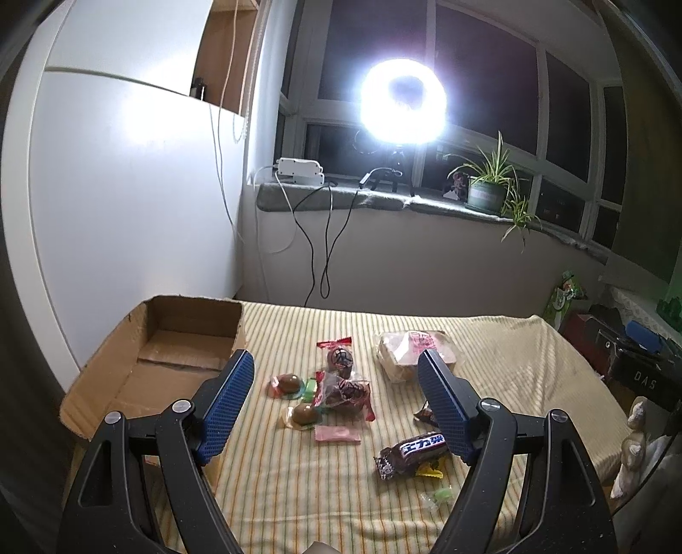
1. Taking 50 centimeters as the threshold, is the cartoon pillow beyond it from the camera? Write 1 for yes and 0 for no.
Not visible
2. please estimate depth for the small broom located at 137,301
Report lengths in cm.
Can't see any small broom
3. From the camera, how far is the striped blanket located at 512,350? Report lengths in cm.
39.3
